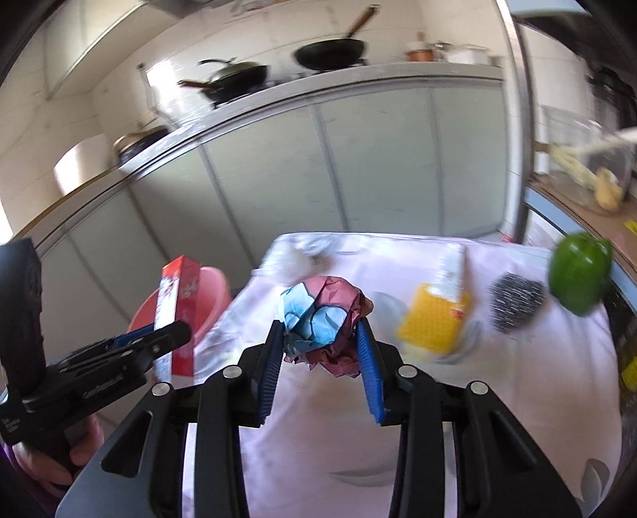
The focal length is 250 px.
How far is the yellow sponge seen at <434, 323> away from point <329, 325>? Around 15.4 centimeters.
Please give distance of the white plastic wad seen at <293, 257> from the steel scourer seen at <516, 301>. Around 26.7 centimeters.
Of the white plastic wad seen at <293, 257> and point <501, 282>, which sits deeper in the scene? The white plastic wad seen at <293, 257>.
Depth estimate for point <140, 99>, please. Around 90.9 centimeters.
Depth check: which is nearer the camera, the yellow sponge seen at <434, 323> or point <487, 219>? The yellow sponge seen at <434, 323>.
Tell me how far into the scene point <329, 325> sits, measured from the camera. Around 10.9 centimeters.
